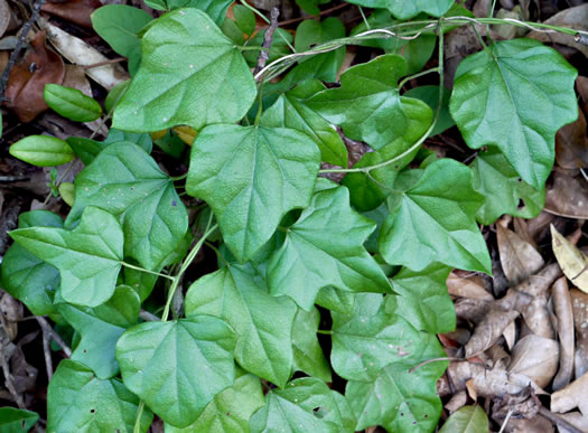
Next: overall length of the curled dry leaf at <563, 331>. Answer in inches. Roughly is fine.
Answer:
Roughly 2 inches.
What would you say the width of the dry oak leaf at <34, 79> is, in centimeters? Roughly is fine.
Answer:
Around 3 centimeters across.
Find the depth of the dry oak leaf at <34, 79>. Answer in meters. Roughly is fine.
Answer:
The camera is 0.41 meters from the dry oak leaf at <34, 79>.
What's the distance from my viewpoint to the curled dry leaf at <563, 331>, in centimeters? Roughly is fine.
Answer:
Its depth is about 44 centimeters.
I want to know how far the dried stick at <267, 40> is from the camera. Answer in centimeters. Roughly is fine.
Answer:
Roughly 35 centimeters from the viewpoint.
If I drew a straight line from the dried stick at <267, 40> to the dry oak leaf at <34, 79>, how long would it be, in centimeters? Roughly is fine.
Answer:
Straight line: 13 centimeters.
